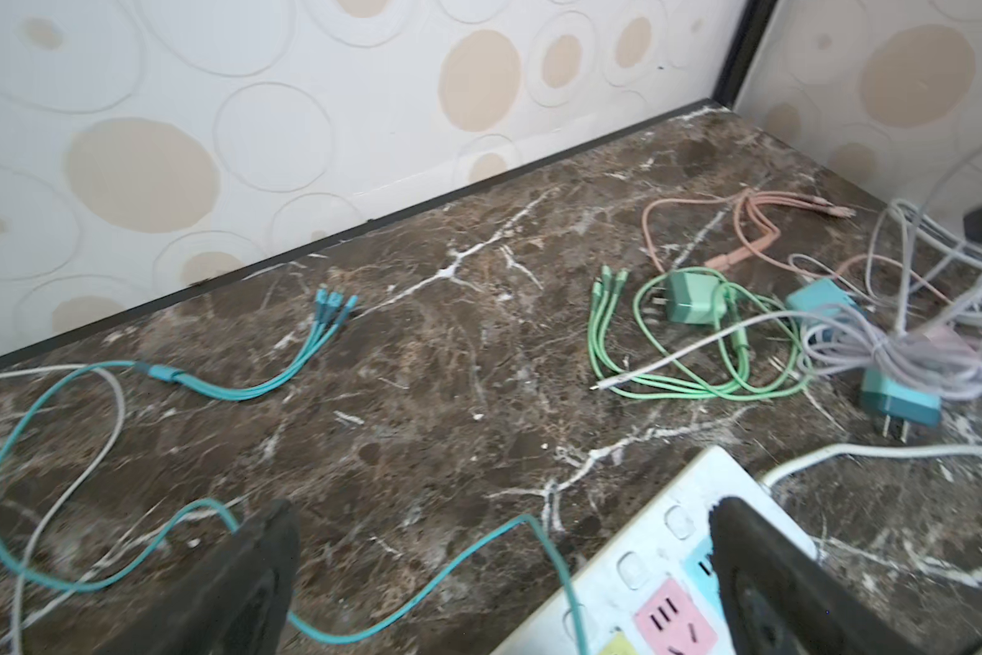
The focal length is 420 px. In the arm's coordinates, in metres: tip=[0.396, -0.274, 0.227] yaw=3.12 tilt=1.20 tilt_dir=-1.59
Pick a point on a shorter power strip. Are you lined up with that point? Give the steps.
Shorter power strip: pixel (648, 590)
Spot straight below the gripper: (498, 631)
Error right in the picture ≈ 0.086 m
Error up in the picture ≈ 0.014 m
Picture right, in the arm's axes = (cos(yaw), sin(yaw)) = (cos(3.12), sin(3.12)) = (-1.000, 0.022)
Picture up, in the arm's axes = (-sin(yaw), cos(yaw)) = (-0.022, -1.000)
Move = error right × picture right + error up × picture up = 0.086 × (-1.000, 0.022) + 0.014 × (-0.022, -1.000) = (-0.086, -0.012) m
Target = tip + move = (0.396, -0.274) + (-0.086, -0.012) = (0.310, -0.286) m
Distance to move = √((-0.086)² + (-0.012)²) = 0.087 m
Lined up (within 0.02 m)? 0.087 ≥ 0.02, so no
